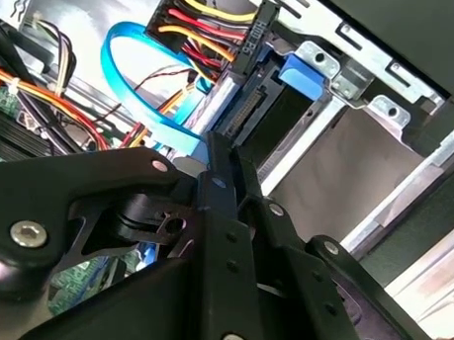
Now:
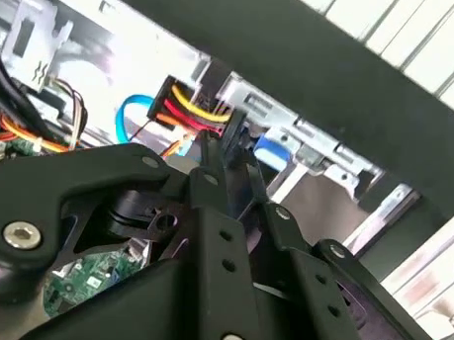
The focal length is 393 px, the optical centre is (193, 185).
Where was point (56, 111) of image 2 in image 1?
[42, 64]
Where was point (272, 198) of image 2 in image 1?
[298, 141]
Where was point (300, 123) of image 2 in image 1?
[344, 29]
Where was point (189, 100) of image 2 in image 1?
[200, 1]
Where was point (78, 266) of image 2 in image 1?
hidden
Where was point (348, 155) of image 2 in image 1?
[404, 77]
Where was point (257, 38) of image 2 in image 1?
out of view
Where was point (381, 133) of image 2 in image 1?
[451, 43]
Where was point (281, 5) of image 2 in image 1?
out of view
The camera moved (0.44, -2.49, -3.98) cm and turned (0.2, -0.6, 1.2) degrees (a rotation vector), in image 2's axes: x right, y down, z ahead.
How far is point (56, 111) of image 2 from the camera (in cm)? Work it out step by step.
Match in image 1: (42, 64)
Lens distortion: small
Without the rotation = (42, 64) rotated by (-0.2, 0.6, -1.2) degrees = (44, 69)
Shift in y = 69 − 111 = -42 px
Pixels from centre = 69 − 185 = -116 px
Depth = (focal length × move down − pixels from centre × move ahead) / shift = (393 × (-2.49) − (-116) × (-3.98)) / (-42) = (-978.57 − 461.68) / (-42) = -1440.25 / (-42) = 34.3 cm
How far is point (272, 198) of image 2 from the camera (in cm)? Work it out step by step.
Match in image 1: (298, 141)
Lens distortion: small
Without the rotation = (298, 141) rotated by (-0.2, 0.6, -1.2) degrees = (301, 140)
Shift in y = 140 − 198 = -58 px
Pixels from centre = 140 − 185 = -45 px
Depth = (focal length × move down − pixels from centre × move ahead) / shift = (393 × (-2.49) − (-45) × (-3.98)) / (-58) = (-978.57 − 179.1) / (-58) = -1157.67 / (-58) = 20.0 cm
